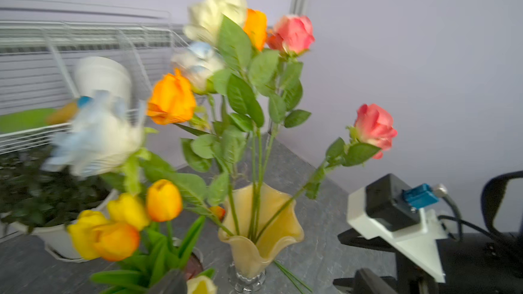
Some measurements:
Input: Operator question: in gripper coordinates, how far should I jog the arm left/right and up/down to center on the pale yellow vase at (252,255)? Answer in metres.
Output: left 0.021, down 0.170
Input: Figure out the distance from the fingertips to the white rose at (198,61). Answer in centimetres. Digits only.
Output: 25.0
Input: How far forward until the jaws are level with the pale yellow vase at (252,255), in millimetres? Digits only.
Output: 157
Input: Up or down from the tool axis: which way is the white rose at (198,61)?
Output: up
